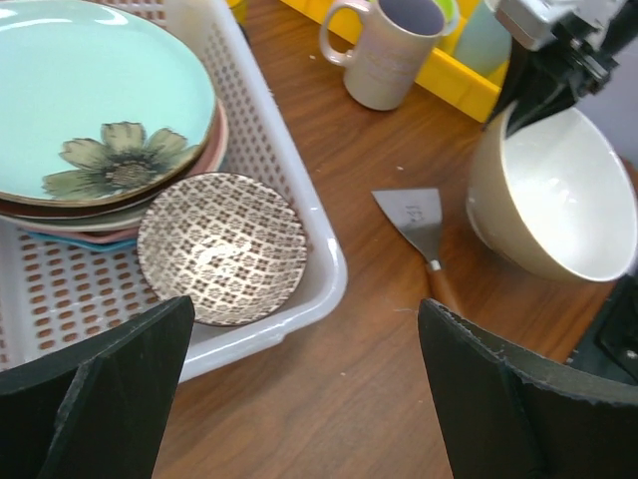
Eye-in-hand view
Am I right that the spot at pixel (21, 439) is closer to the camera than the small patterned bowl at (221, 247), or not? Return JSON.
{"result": true}
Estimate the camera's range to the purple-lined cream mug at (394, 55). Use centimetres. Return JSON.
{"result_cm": 42.5}
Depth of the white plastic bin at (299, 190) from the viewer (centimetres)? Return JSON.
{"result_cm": 29.5}
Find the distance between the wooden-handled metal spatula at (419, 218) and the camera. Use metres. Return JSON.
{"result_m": 0.446}
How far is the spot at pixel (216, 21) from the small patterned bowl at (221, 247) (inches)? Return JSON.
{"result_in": 8.4}
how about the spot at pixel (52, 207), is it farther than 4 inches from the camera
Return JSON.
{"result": true}
